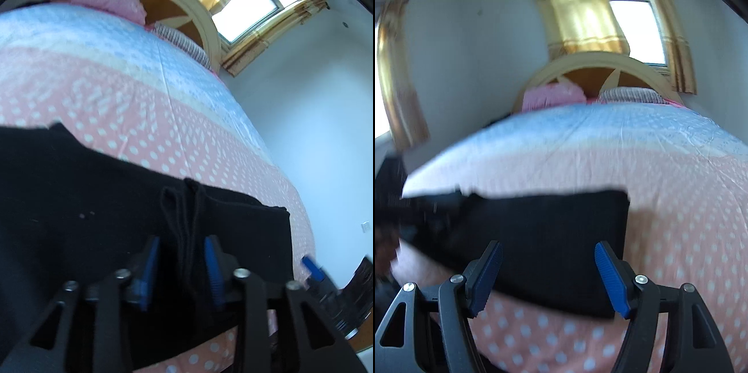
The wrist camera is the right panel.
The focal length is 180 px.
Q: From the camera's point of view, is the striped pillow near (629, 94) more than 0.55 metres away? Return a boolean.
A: true
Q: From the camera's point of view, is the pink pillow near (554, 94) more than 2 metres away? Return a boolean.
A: false
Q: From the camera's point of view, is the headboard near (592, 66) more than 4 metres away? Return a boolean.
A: false
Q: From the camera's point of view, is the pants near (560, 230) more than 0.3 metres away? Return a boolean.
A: false
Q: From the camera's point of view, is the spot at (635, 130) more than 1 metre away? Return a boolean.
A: false
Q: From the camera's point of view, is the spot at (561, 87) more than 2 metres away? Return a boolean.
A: false
